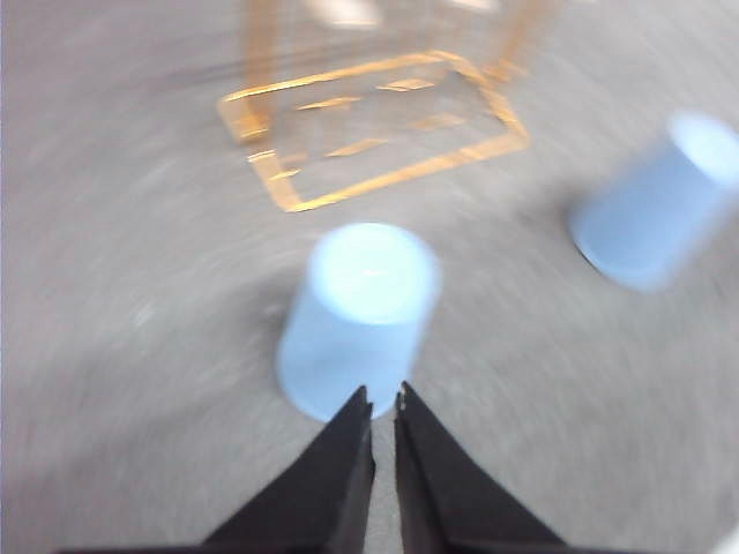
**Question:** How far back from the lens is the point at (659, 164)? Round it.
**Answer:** 35 cm

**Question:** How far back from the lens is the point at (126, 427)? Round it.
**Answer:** 29 cm

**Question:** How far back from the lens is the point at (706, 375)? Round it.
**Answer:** 38 cm

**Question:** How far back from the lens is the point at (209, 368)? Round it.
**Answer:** 32 cm

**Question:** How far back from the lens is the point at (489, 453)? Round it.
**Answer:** 32 cm

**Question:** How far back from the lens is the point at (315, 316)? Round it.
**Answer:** 25 cm

